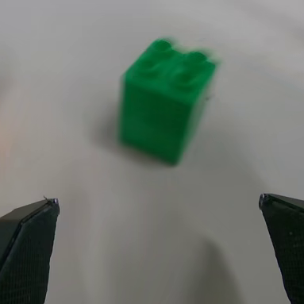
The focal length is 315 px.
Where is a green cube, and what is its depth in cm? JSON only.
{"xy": [167, 100], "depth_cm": 12.4}
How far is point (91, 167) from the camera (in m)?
0.149
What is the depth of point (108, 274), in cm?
11.8
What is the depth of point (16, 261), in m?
0.067
